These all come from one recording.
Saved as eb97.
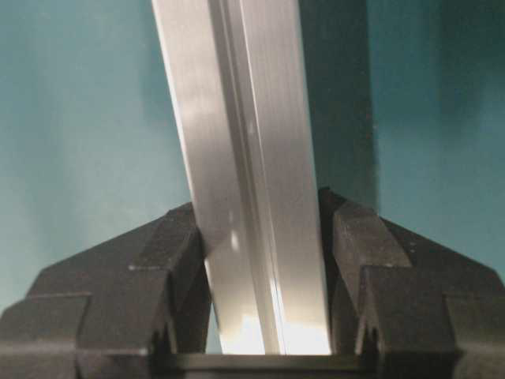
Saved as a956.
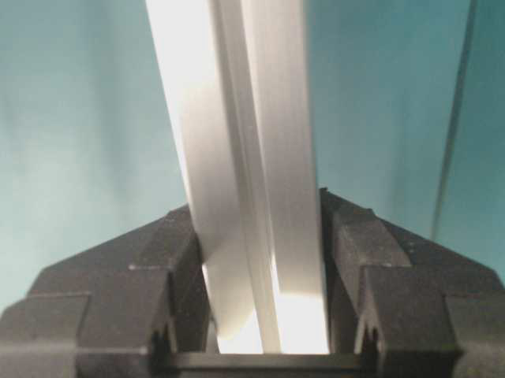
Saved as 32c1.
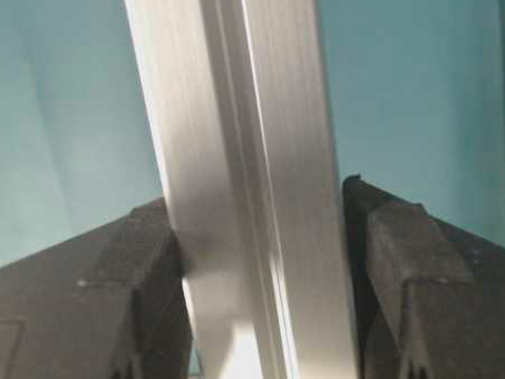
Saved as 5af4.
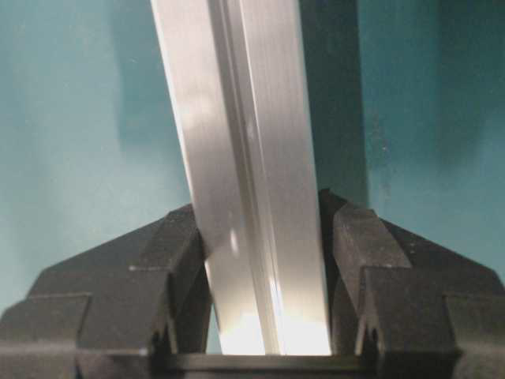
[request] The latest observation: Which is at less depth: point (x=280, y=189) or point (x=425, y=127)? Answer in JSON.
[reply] {"value": "point (x=280, y=189)"}
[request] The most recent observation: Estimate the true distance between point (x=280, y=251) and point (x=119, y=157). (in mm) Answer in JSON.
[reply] {"value_mm": 74}
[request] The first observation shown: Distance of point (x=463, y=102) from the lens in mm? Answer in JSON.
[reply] {"value_mm": 177}
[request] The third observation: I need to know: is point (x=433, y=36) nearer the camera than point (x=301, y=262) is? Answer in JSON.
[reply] {"value": false}
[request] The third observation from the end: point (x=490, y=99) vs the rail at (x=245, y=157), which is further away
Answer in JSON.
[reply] {"value": "point (x=490, y=99)"}
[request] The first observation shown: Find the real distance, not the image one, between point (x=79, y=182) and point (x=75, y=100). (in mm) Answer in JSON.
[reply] {"value_mm": 31}
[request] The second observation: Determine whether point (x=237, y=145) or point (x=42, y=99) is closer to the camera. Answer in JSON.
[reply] {"value": "point (x=237, y=145)"}
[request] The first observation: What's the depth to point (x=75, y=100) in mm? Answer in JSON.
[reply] {"value_mm": 182}
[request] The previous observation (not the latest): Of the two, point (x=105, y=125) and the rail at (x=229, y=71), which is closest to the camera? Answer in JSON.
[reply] {"value": "rail at (x=229, y=71)"}
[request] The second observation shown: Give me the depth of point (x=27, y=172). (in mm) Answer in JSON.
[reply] {"value_mm": 397}
